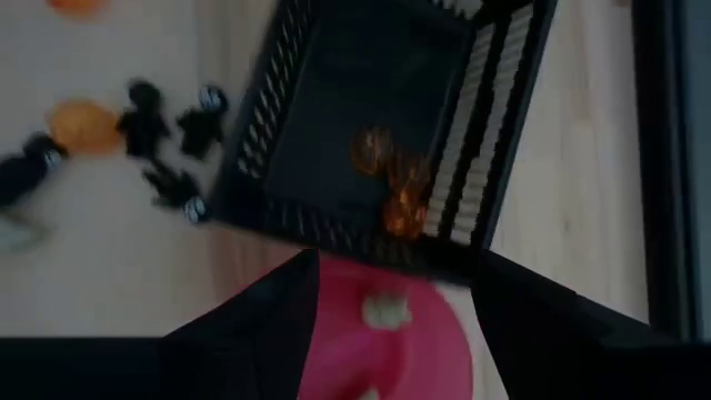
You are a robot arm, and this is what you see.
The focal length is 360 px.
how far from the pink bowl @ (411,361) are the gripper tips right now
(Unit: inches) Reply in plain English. Roughly 4.4 inches.
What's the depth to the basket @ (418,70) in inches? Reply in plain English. The depth is 7.8 inches.
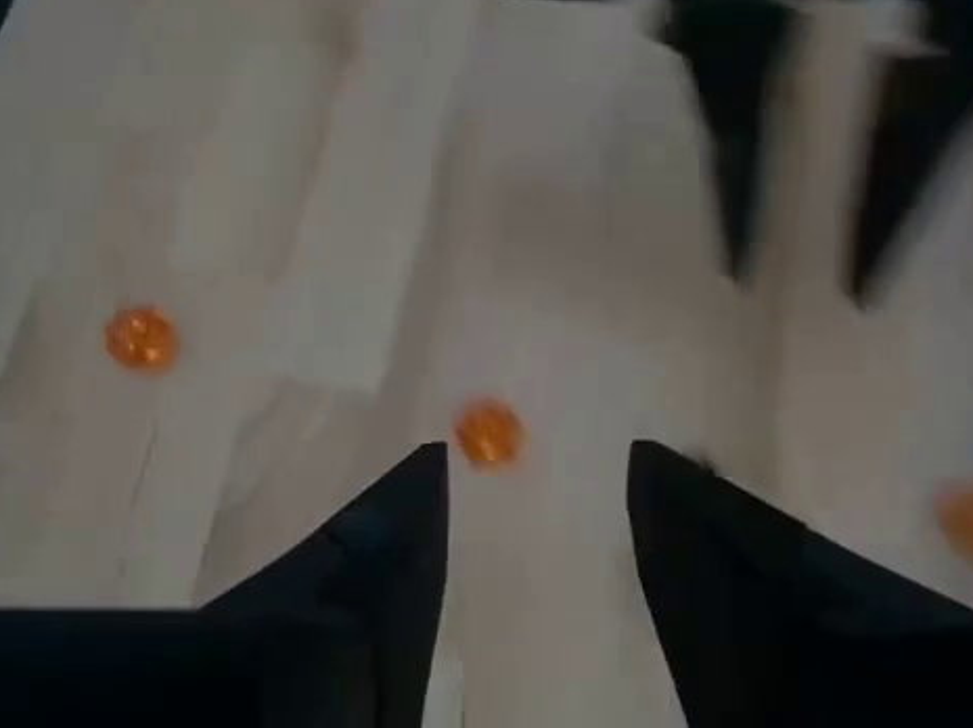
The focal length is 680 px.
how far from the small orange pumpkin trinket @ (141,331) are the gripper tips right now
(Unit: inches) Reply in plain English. Roughly 7.6 inches.
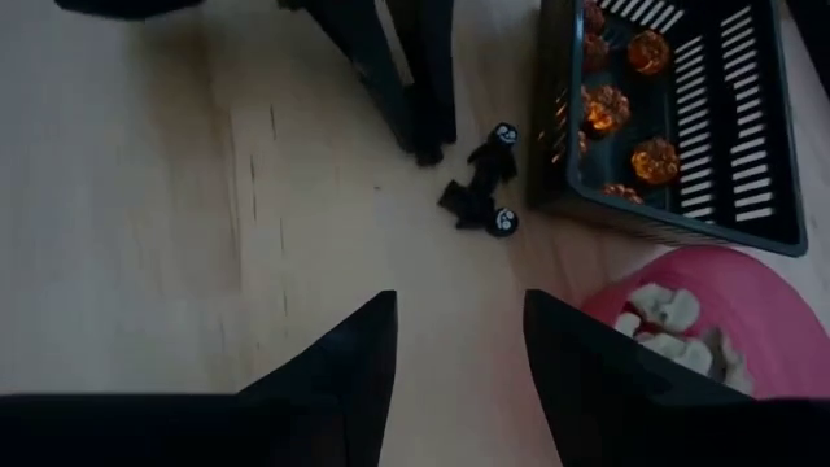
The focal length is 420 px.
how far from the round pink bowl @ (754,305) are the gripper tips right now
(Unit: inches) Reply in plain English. Roughly 6.3 inches.
